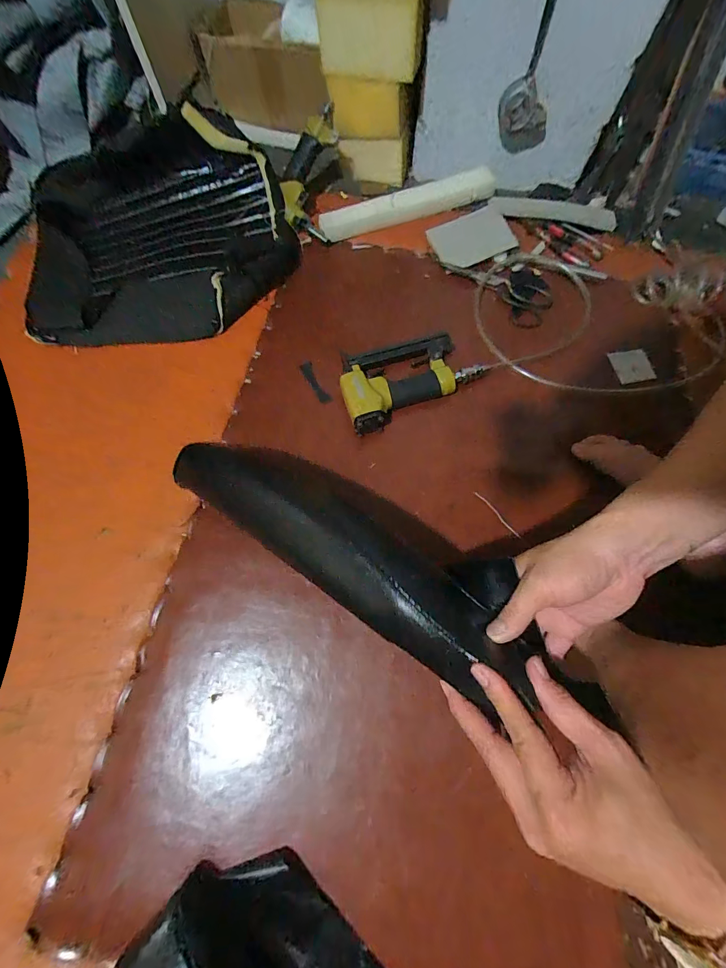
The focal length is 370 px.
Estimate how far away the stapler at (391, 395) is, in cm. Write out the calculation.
Opposite edges: (343, 402), (454, 372)
Physical span: about 17.8 cm
Span in the image = sqrt((454 - 343)^2 + (402 - 372)^2) = 115 px
Distance = focal length * physical span / span in the image = 370 * 17.8 / 115 = 57.3 cm
